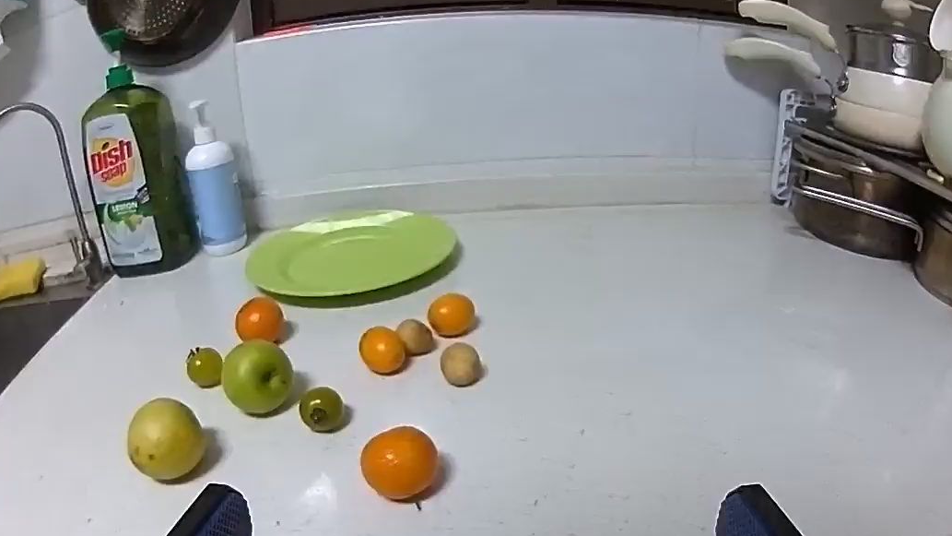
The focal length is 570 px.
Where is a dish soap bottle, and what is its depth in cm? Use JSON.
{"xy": [130, 139], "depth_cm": 51.6}
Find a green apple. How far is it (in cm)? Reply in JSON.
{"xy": [257, 376], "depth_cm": 34.6}
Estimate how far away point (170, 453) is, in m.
0.287
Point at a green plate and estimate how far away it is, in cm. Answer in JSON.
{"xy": [360, 252], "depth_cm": 59.7}
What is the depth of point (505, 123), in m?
0.679
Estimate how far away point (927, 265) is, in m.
0.480
